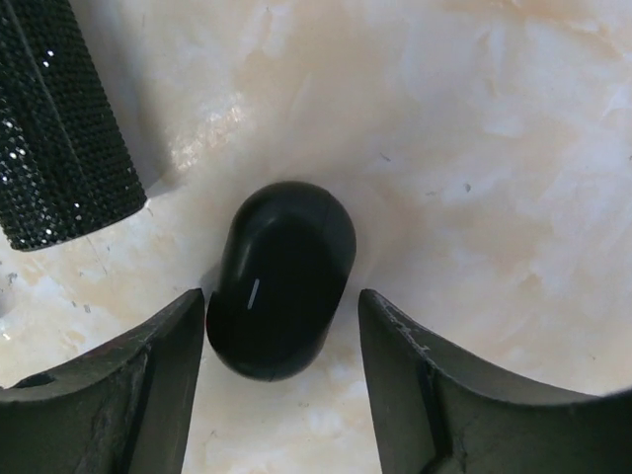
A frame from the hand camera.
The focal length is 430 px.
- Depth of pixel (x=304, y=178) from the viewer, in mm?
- 140 mm.
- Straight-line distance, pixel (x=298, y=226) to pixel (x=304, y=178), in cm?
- 2.3 cm.
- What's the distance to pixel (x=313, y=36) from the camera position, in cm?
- 12.8 cm.
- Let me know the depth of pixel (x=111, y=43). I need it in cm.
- 12.6 cm.
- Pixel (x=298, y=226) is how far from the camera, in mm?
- 125 mm.
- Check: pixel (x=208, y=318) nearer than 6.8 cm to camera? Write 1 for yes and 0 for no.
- 0
